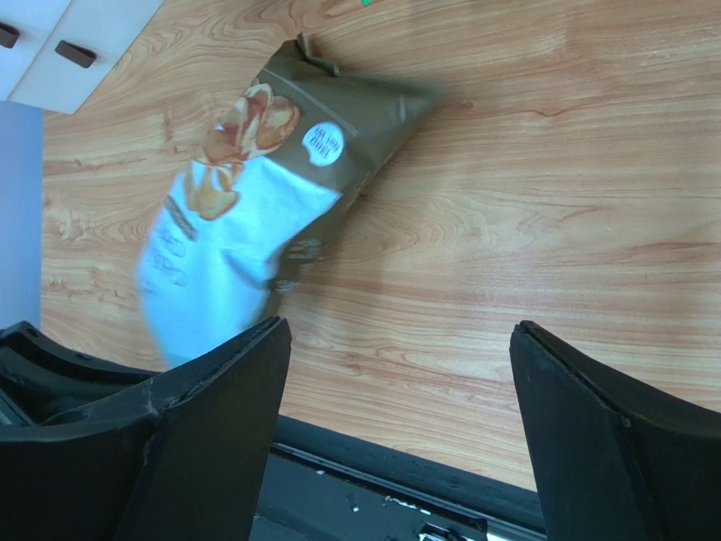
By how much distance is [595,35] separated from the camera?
285 millimetres

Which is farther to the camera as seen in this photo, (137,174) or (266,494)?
(137,174)

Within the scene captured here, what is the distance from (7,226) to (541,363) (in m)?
0.858

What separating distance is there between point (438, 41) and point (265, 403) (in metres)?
0.313

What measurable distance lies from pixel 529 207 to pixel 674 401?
0.250 m

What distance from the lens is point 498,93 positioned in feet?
1.061

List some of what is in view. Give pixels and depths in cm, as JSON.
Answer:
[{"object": "bag", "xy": [240, 237], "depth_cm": 33.9}]

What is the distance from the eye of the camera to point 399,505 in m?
0.375

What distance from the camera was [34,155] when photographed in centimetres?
76.4

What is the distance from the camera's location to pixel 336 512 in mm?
413

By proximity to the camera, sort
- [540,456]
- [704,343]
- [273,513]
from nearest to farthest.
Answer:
[540,456]
[704,343]
[273,513]

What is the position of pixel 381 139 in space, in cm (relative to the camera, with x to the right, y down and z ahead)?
(1.5, -8.5, 31.4)

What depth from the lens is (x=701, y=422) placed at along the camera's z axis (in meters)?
0.063

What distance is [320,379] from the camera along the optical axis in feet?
1.396

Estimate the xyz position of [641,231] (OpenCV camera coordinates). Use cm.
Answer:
(16.5, -2.3, 27.1)

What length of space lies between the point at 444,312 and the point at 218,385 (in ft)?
0.885

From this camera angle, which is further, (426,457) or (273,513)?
(273,513)

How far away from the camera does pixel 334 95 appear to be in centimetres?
31.7
